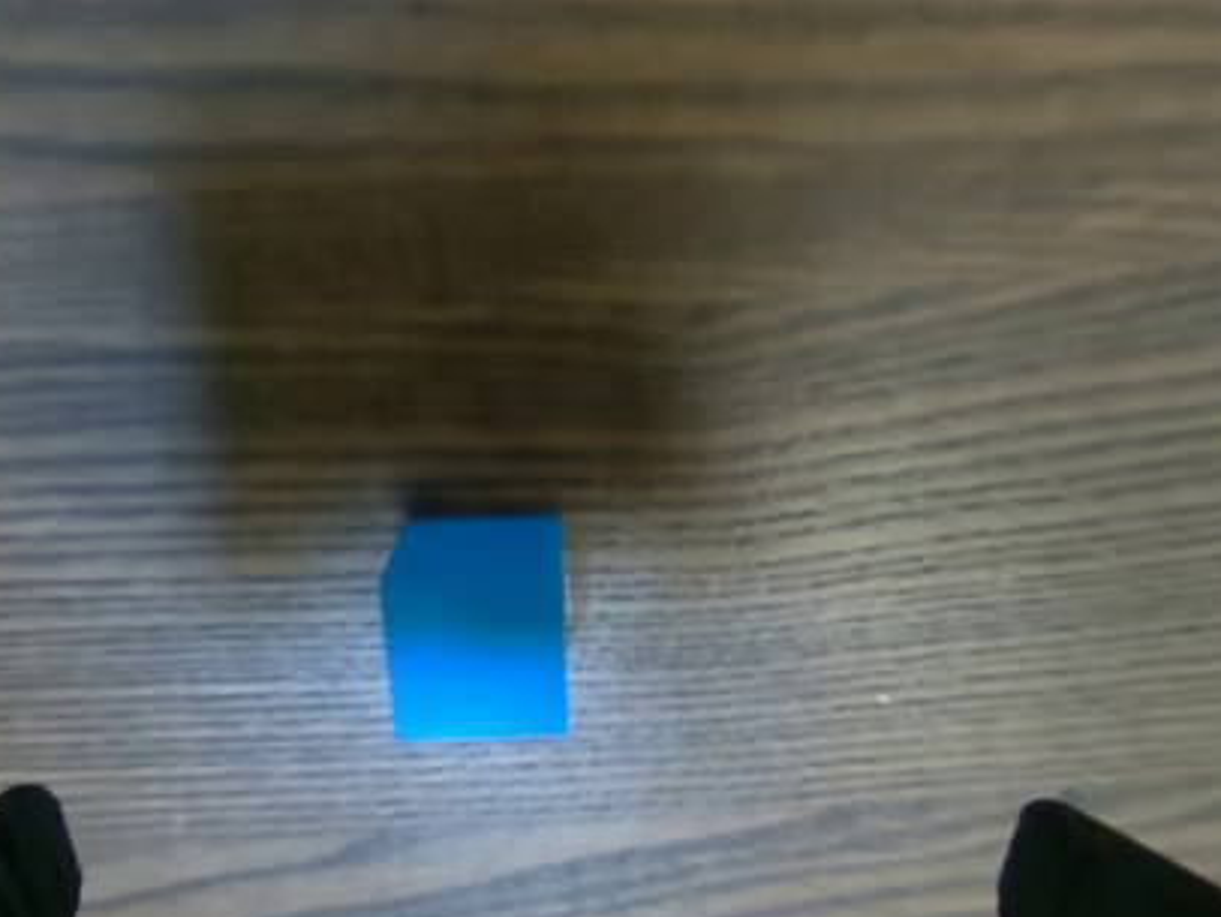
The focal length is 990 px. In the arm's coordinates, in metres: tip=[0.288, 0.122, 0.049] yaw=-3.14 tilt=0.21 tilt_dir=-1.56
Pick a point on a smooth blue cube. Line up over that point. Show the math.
Smooth blue cube: at (473, 572)
Where the gripper would land: (541, 678)
Error right in the picture ≈ -0.010 m
Error up in the picture ≈ 0.015 m
Picture right, in the arm's axes = (cos(yaw), sin(yaw)) = (cos(-3.14), sin(-3.14)) = (-1.000, -0.002)
Picture up, in the arm's axes = (-sin(yaw), cos(yaw)) = (0.002, -1.000)
Move = error right × picture right + error up × picture up = -0.010 × (-1.000, -0.002) + 0.015 × (0.002, -1.000) = (0.010, -0.015) m
Target = tip + move = (0.288, 0.122) + (0.010, -0.015) = (0.298, 0.107) m
Length of the move = √(0.010² + (-0.015)²) = 0.018 m
Lined up before the move (within 0.02 m)? 0.018 < 0.02, so yes
